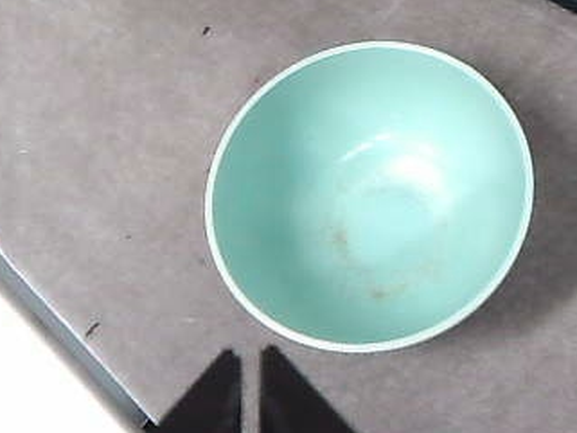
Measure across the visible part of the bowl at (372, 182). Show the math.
True size ≈ 12.1 cm
Edge pixels: (205, 196), (532, 196)
Size in pixels = 532 − 205 = 327 px
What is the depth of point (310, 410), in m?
0.100
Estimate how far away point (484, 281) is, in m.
0.290
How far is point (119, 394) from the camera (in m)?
0.365
